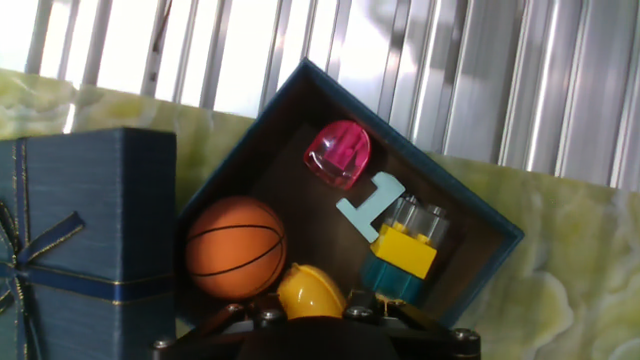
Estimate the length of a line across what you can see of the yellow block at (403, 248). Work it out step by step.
Physical size ≈ 3.4 cm
Edge pixels: (379, 236), (431, 262)
Apparent size = √((431 - 379)² + (262 - 236)²) = 58 px
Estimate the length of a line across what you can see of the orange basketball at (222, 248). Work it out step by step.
Physical size ≈ 5.5 cm
Edge pixels: (186, 248), (285, 248)
Apparent size = 285 - 186 = 99 px
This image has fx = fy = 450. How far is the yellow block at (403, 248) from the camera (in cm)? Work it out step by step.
Distance = focal length · physical size / apparent size = 450 · 3.4 / 58 = 26.4 cm
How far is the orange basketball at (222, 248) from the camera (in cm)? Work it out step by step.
Distance = focal length · physical size / apparent size = 450 · 5.5 / 99 = 25.0 cm
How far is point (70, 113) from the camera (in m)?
0.30
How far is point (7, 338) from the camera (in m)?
0.25
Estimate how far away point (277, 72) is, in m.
0.31
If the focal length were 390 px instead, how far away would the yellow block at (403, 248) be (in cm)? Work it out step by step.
Distance = focal length · physical size / apparent size = 390 · 3.4 / 58 = 22.9 cm
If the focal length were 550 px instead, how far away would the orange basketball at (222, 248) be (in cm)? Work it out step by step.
Distance = focal length · physical size / apparent size = 550 · 5.5 / 99 = 30.6 cm
